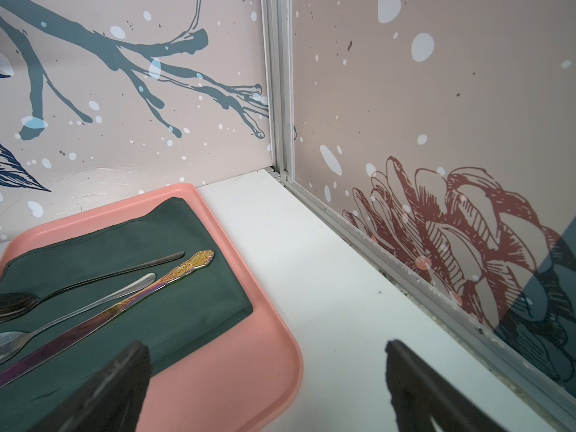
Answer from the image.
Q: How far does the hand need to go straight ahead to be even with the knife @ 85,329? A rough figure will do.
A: About 10 centimetres.
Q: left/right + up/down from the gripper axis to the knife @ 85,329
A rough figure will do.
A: The gripper should go 17 centimetres left and 11 centimetres down.
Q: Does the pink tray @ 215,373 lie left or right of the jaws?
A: The pink tray @ 215,373? left.
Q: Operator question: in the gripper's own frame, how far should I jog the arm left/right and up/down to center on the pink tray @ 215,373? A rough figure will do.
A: Shift 4 centimetres left and 11 centimetres down.
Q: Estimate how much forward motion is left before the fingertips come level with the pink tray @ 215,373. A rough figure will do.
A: The pink tray @ 215,373: 6 centimetres.
